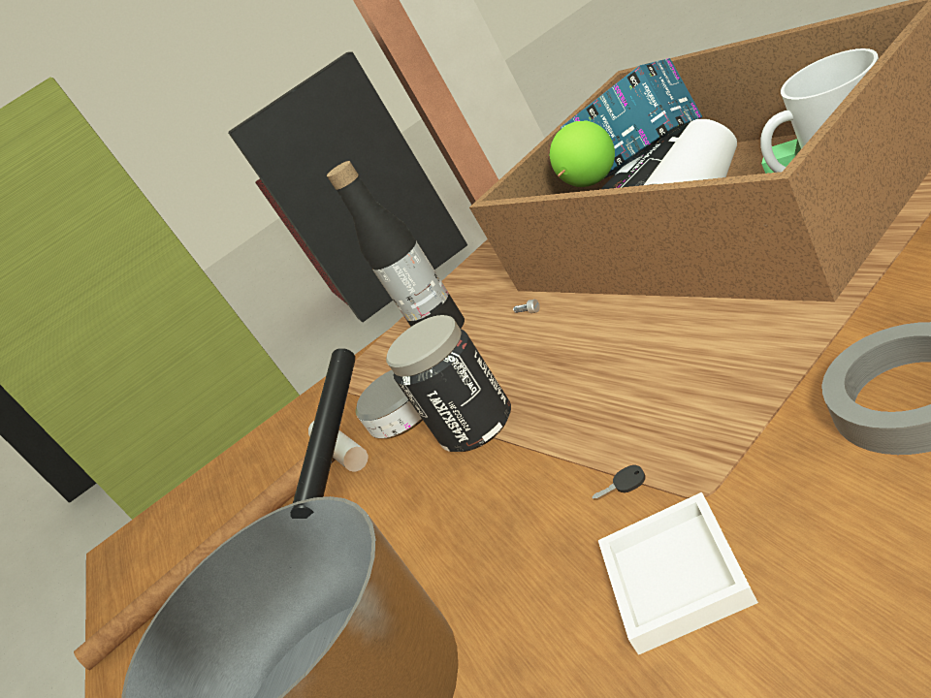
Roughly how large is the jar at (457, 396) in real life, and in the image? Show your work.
Actual span ≈ 12.6 cm
Edges: (411, 327), (487, 441)
Apparent span = sqrt((487 - 411)^2 + (441 - 327)^2) = 137 px
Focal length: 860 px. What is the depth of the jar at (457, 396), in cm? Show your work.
Distance from the camera = focal length * actual span / apparent span = 860 * 12.6 / 137 = 79.1 cm
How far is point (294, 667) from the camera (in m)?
0.68
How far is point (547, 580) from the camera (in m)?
0.62
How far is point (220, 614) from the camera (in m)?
0.67
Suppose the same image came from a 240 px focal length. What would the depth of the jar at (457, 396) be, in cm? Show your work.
Distance from the camera = focal length * actual span / apparent span = 240 * 12.6 / 137 = 22.1 cm
